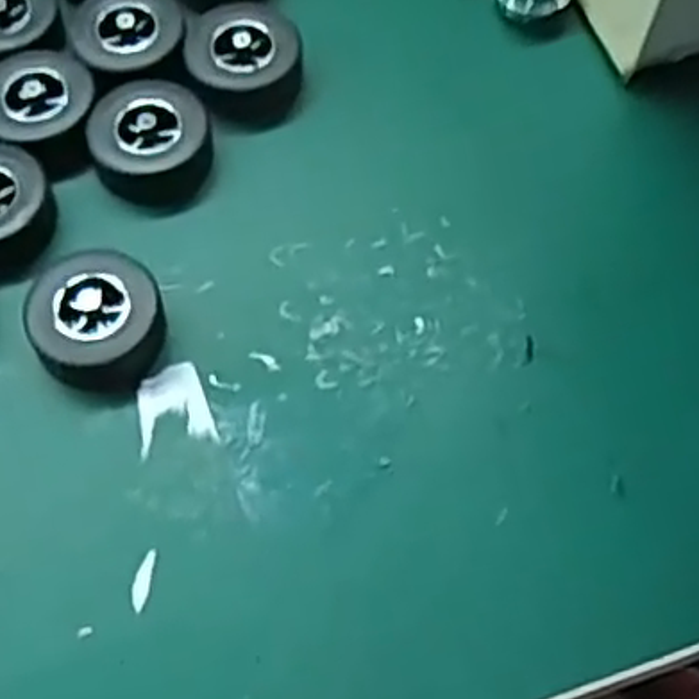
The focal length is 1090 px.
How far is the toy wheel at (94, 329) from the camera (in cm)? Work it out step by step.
Edges: (23, 321), (166, 321)
Actual size ≈ 4.1 cm
Size in pixels = 166 - 23 = 143 px
Depth = focal length · actual size / size in pixels = 1090 · 4.1 / 143 = 31.3 cm
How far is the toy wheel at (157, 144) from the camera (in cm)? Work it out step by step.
Edges: (149, 80), (149, 207)
Actual size ≈ 4.1 cm
Size in pixels = 207 - 80 = 127 px
Depth = focal length · actual size / size in pixels = 1090 · 4.1 / 127 = 35.2 cm
